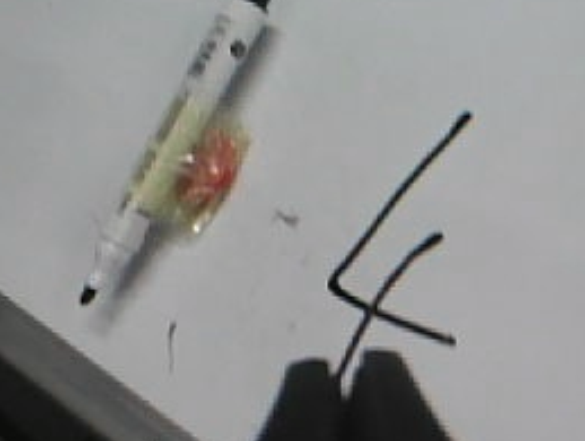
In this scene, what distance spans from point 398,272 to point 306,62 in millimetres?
90

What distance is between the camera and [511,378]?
32.0 cm

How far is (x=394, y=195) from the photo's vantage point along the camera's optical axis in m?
0.359

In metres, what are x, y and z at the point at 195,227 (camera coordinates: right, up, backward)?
(-0.035, -0.002, -0.400)

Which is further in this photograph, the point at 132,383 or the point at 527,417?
the point at 132,383

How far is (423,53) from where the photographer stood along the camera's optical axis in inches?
14.43

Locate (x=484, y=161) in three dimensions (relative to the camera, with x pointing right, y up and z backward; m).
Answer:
(0.060, 0.018, -0.344)

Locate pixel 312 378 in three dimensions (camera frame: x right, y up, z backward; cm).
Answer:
(0.2, -1.5, -10.8)

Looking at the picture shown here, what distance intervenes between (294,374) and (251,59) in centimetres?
30.8

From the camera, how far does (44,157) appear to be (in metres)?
0.456

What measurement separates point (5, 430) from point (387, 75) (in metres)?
0.330

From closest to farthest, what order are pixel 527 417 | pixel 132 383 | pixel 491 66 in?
1. pixel 527 417
2. pixel 491 66
3. pixel 132 383

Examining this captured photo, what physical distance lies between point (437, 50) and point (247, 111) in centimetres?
7.7

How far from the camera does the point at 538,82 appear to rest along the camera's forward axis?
0.340 m

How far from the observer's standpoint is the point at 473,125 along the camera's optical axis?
13.75 inches

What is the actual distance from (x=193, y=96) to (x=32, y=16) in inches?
5.27

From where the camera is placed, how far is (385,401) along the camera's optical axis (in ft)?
0.333

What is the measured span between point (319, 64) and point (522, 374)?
5.29 inches

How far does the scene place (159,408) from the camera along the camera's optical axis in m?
0.386

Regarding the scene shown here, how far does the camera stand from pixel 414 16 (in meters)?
0.373

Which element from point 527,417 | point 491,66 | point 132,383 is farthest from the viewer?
point 132,383

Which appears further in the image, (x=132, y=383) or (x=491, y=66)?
(x=132, y=383)
